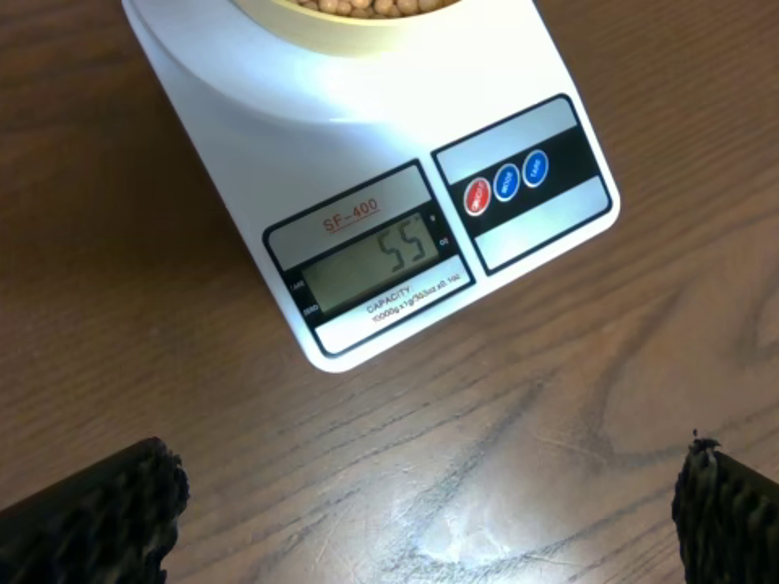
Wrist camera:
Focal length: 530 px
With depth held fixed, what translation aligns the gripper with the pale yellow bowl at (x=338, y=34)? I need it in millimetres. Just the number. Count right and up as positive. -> -29, +72
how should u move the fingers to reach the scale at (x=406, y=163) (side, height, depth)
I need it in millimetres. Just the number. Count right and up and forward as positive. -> -12, +27, +138
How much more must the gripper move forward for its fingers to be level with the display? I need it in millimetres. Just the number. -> 120
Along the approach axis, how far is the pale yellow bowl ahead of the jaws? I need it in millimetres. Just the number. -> 100
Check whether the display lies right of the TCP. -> no
